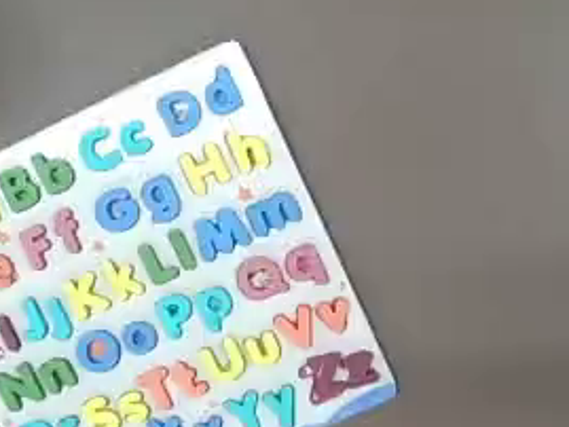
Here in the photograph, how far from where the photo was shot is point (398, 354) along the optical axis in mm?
634

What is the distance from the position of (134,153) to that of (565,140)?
0.330 m

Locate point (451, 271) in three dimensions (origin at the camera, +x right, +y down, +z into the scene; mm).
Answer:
(130, 46, 631)

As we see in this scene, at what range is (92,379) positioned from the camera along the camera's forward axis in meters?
0.641

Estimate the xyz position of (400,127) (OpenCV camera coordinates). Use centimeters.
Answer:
(8.9, -6.4, 63.1)

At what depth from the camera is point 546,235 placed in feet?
2.058

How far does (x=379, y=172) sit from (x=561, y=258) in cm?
15.7

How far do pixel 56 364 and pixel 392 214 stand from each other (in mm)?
287

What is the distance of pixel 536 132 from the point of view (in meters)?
0.626

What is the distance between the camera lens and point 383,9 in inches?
24.80

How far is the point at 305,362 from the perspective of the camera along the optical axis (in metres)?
0.633

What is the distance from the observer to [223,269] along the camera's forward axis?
63.5 centimetres

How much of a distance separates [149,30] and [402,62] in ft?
0.634

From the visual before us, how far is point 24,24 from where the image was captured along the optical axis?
0.642 m

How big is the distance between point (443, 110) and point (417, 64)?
40mm

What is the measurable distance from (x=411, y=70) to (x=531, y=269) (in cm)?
17.9

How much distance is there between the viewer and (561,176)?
62.6 centimetres

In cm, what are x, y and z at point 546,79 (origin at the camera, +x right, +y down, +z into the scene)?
(20.0, -10.1, 62.5)
